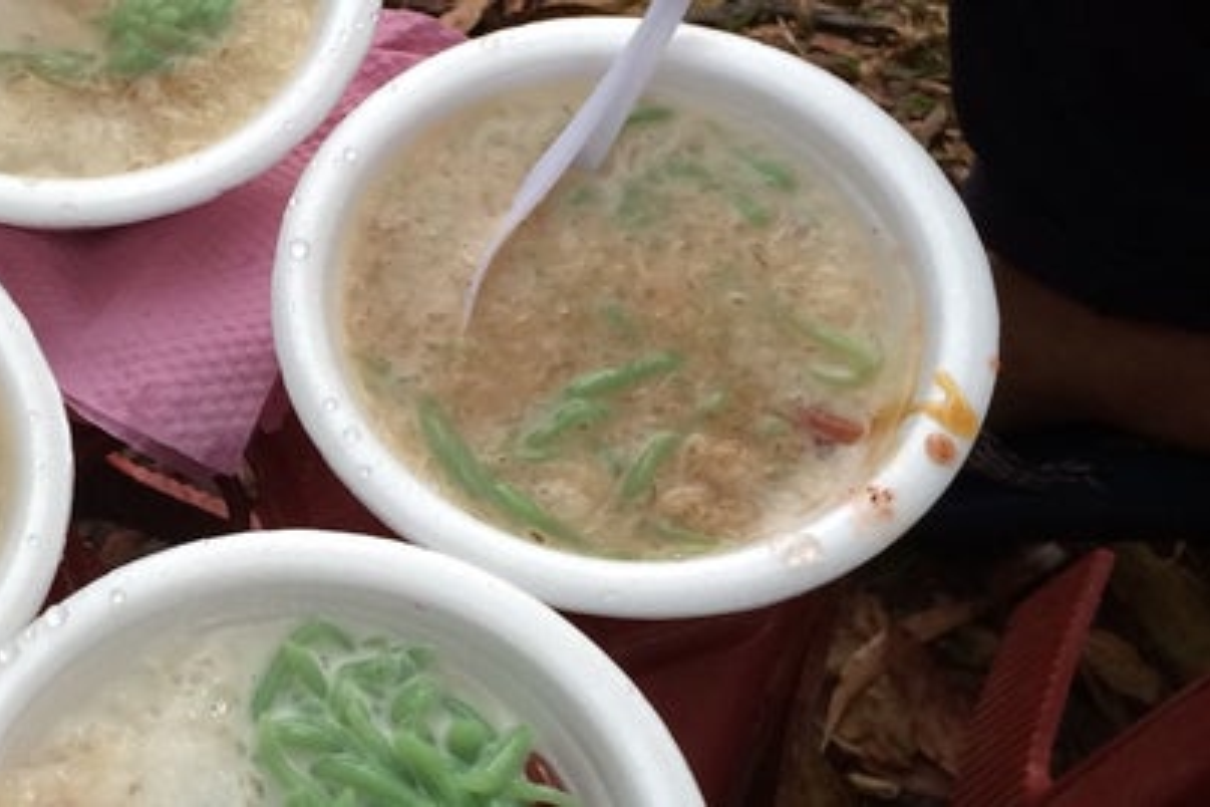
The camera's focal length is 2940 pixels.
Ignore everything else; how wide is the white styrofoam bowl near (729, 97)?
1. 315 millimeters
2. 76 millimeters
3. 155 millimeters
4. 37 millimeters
3.
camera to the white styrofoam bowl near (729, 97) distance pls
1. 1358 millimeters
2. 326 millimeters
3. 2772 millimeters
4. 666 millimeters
4.
